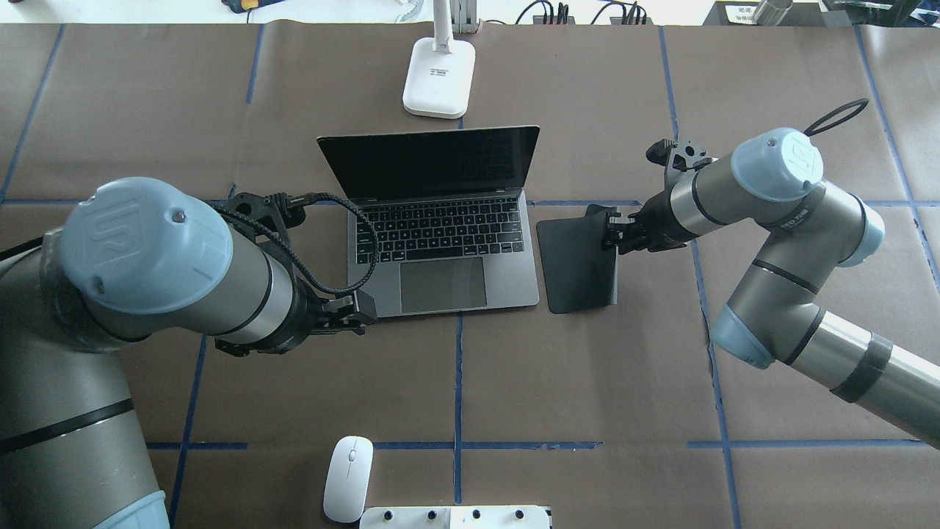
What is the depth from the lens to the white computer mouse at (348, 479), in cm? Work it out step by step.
True size ≈ 5.6 cm
Opposite edges: (328, 476), (368, 482)
Size in pixels = √((368 − 328)² + (482 − 476)²) = 40 px
Focal length ≈ 510 px
Depth = focal length × true size / size in pixels = 510 × 5.6 / 40 = 71.4 cm
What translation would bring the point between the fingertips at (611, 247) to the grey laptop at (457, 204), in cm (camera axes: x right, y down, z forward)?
-25.0, -7.6, 6.4
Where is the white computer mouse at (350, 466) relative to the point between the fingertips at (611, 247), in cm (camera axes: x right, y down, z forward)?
-39.4, 31.0, -10.7
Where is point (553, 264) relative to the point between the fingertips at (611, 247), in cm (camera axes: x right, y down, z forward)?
-8.8, 2.8, 3.0
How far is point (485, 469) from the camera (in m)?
0.742
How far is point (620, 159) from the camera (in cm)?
93.3
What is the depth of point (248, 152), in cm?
93.1
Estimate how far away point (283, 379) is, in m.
0.790
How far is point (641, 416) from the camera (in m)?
0.772
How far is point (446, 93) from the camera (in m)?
0.947
